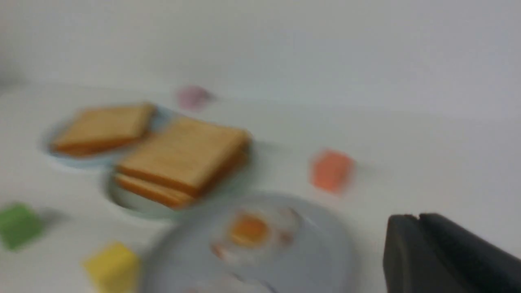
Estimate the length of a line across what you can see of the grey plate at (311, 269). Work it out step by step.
Physical span ≈ 18.0 cm
Opposite edges: (159, 243), (350, 243)
Apparent span = 350 − 159 = 191 px
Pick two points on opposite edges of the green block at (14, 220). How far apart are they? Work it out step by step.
Physical span ≈ 4.4 cm
Opposite edges: (6, 207), (27, 242)
Apparent span = √((27 − 6)² + (242 − 207)²) = 41 px
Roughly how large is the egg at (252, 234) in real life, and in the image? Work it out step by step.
Physical span ≈ 8.3 cm
Opposite edges: (215, 236), (296, 233)
Apparent span = √((296 − 215)² + (236 − 233)²) = 81 px
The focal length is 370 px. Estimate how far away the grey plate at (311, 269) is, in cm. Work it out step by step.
Depth = focal length × physical span / apparent span = 370 × 18.0 / 191 = 34.9 cm
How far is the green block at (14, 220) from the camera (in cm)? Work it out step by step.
Depth = focal length × physical span / apparent span = 370 × 4.4 / 41 = 39.7 cm
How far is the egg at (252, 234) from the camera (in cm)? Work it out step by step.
Depth = focal length × physical span / apparent span = 370 × 8.3 / 81 = 37.9 cm
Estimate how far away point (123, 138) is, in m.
0.519
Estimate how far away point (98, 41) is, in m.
0.725
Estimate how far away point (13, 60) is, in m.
0.851
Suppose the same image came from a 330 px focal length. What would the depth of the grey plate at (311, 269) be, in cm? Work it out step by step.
Depth = focal length × physical span / apparent span = 330 × 18.0 / 191 = 31.1 cm
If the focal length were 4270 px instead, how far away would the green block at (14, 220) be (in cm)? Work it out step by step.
Depth = focal length × physical span / apparent span = 4270 × 4.4 / 41 = 458.2 cm
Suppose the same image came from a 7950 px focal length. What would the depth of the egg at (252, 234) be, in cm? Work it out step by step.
Depth = focal length × physical span / apparent span = 7950 × 8.3 / 81 = 814.6 cm
